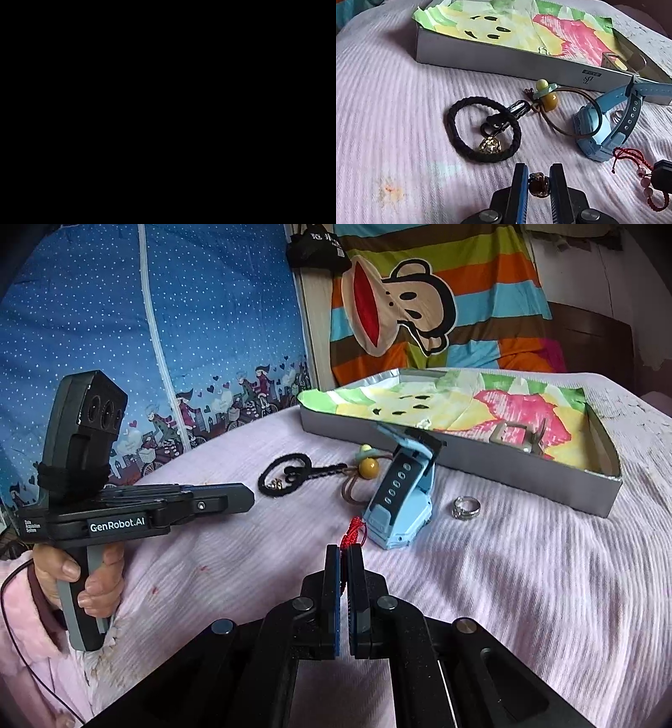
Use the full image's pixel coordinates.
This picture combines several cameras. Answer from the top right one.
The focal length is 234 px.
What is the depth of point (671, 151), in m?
0.23
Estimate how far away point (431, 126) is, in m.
0.14
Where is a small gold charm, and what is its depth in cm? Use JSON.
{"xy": [490, 145], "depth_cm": 15.2}
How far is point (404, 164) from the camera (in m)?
0.11
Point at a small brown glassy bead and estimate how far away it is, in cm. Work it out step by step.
Location: (540, 183)
Endpoints: (539, 172), (539, 198)
Size in the image = 198 − 172 = 26 px
Real size ≈ 1.3 cm
Distance from the camera = focal length × real size / size in the image = 234 × 1.3 / 26 = 11.7 cm
